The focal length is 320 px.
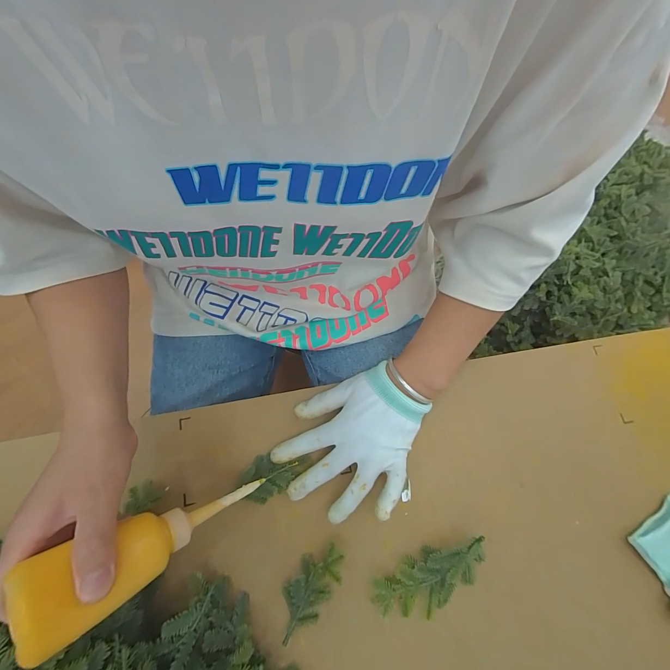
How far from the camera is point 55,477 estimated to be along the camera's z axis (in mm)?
227

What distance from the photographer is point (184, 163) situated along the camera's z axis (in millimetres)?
201

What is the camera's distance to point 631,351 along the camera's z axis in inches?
15.19

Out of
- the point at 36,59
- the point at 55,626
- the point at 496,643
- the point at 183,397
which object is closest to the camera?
the point at 36,59

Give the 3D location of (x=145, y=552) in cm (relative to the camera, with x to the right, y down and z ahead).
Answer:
(-13.5, 15.5, 22.8)

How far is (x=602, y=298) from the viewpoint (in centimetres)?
64.9

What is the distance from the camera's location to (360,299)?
36.2cm

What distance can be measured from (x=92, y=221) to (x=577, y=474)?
0.516m

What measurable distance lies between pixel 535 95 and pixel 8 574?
0.430m

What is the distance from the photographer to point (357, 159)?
20.1 cm

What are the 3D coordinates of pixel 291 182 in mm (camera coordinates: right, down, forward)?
(-30, -104, 218)

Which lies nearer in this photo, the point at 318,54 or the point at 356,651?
the point at 318,54

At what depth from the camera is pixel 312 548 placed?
1.084ft

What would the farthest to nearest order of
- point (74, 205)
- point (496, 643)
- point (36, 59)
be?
point (496, 643)
point (74, 205)
point (36, 59)

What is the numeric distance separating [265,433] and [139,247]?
22.7cm

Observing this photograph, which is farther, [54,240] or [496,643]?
[496,643]

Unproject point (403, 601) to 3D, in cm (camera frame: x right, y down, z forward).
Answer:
(6.4, 24.7, 29.7)

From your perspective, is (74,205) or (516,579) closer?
(74,205)

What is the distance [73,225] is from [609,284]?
884 millimetres

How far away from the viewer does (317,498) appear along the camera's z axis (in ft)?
1.149

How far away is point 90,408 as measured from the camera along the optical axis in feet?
0.825

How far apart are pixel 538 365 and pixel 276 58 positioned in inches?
15.74

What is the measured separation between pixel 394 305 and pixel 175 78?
28.6 cm
